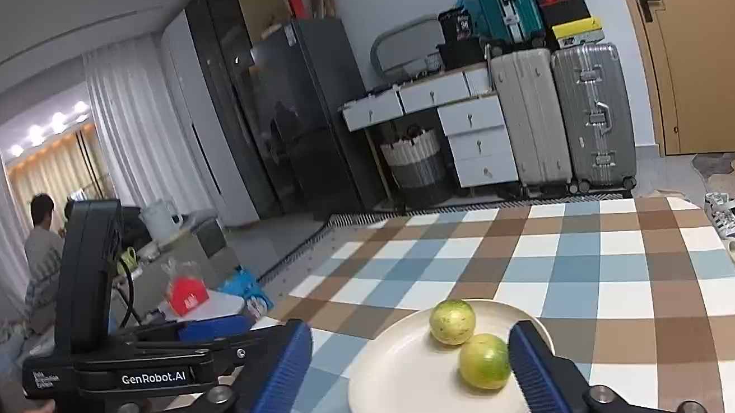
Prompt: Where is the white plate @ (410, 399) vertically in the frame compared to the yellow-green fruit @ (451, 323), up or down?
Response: Down

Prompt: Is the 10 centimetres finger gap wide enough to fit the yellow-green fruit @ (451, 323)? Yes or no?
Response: Yes

